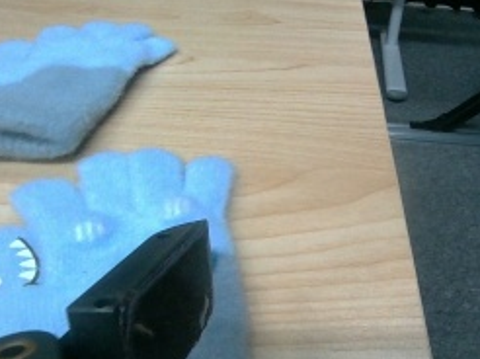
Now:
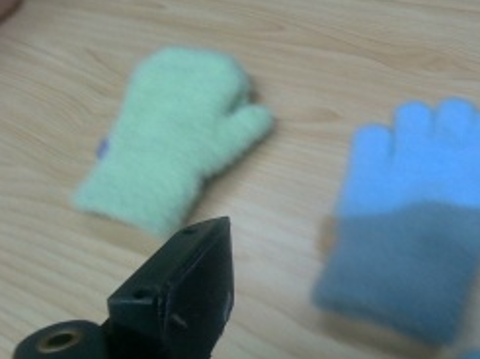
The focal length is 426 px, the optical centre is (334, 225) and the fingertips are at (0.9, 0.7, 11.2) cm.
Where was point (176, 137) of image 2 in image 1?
out of view
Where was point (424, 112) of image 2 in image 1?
[67, 29]
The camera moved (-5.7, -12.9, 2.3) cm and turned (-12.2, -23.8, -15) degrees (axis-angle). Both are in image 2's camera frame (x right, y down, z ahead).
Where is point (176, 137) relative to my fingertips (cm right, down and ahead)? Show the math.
Match in image 1: out of view, so can't triangulate
Depth by eye ~ 21.0 cm
Right of the camera = (x - centre x) * depth / focal length = (176 - 334) * 21.0 / 426 = -7.8 cm
Down from the camera = (y - centre y) * depth / focal length = (137 - 225) * 21.0 / 426 = -4.3 cm
Offset = (right, down, depth) - fingertips = (-7.8, -4.3, 21.0) - (0.9, 0.7, 11.2) = (-8.7, -5.0, 9.8) cm
Between the fingers? no
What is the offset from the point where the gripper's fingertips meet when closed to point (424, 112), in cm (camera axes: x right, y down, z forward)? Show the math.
Match in image 1: (67, 29)
Lens distortion: small
With the camera's turn undone = (67, 29) rotated by (12.2, 23.8, 15) degrees = (319, -100)
Disparity in y = -100 - 112 = -212 px
Pixels from centre = -100 - 225 = -325 px
Depth = (focal length * move down - pixels from centre * move ahead) / disparity = (426 * (-12.9) - (-325) * 2.3) / (-212) = (-5495.4 - (-747.5)) / (-212) = -4747.9 / (-212) = 22.4 cm
Right of the camera = (x - centre x) * depth / focal length = (424 - 334) * 22.4 / 426 = 4.7 cm
Down from the camera = (y - centre y) * depth / focal length = (112 - 225) * 22.4 / 426 = -5.9 cm
Offset = (right, down, depth) - fingertips = (4.7, -5.9, 22.4) - (0.9, 0.7, 11.2) = (3.8, -6.6, 11.2) cm
Between the fingers? no
